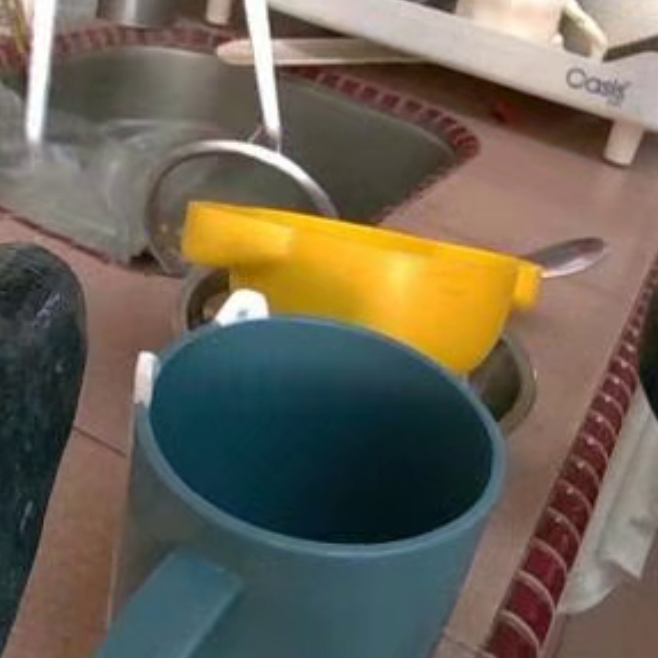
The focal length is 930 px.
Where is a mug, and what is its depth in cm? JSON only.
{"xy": [315, 478], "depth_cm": 25.4}
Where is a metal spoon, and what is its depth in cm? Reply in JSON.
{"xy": [569, 257], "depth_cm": 42.3}
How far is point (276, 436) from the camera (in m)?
0.250
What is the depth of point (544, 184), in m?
0.656
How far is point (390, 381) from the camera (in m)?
0.242
